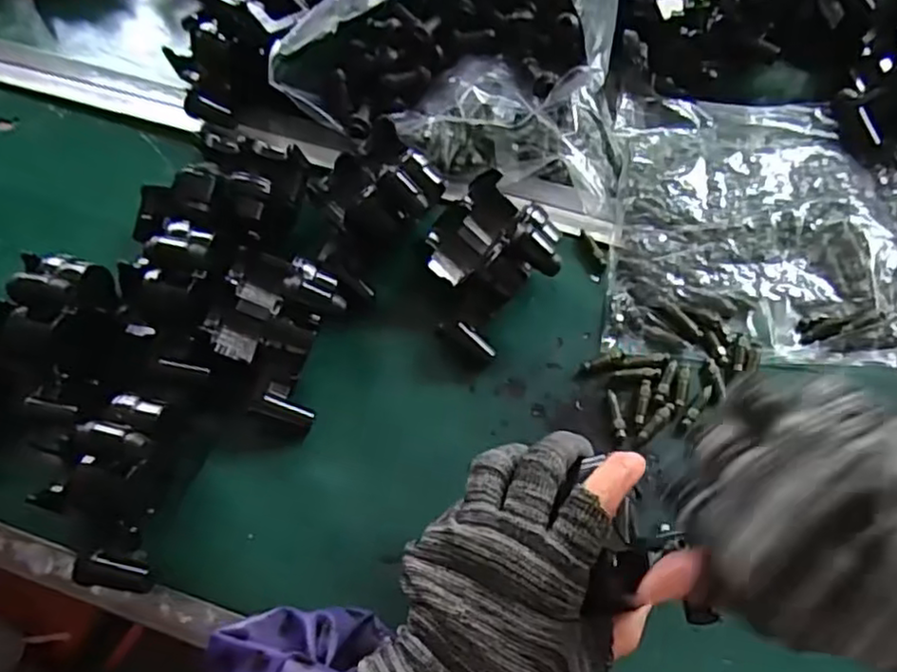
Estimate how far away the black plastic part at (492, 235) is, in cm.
39.2
